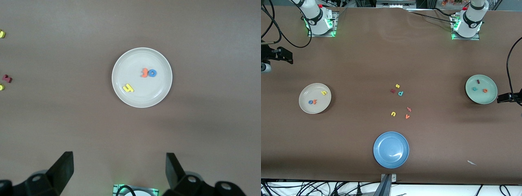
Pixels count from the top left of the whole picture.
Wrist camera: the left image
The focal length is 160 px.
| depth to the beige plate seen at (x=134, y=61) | 52 centimetres. |
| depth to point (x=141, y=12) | 49 centimetres. |
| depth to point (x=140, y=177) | 66 centimetres. |
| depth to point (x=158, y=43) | 51 centimetres. |
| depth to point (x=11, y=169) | 67 centimetres. |
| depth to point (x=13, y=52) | 53 centimetres. |
